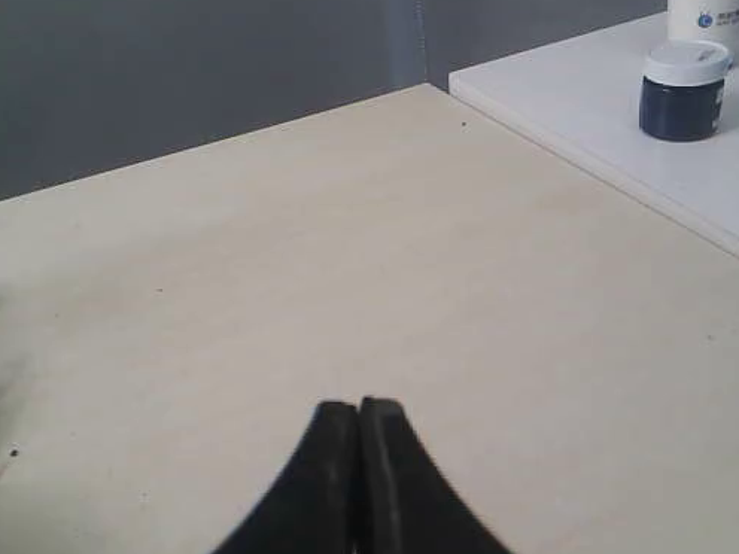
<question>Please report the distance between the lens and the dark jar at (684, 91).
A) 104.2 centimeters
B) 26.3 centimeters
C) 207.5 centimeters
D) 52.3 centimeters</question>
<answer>D) 52.3 centimeters</answer>
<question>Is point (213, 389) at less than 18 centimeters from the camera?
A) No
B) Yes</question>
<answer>A) No</answer>
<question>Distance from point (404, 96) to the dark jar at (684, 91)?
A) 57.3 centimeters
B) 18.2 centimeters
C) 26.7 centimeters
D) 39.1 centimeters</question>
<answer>C) 26.7 centimeters</answer>
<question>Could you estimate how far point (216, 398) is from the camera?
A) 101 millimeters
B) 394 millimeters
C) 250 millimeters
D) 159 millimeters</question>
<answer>B) 394 millimeters</answer>
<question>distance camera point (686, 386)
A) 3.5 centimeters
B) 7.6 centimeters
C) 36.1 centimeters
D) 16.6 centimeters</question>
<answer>C) 36.1 centimeters</answer>
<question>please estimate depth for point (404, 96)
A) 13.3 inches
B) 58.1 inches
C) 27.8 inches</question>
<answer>C) 27.8 inches</answer>
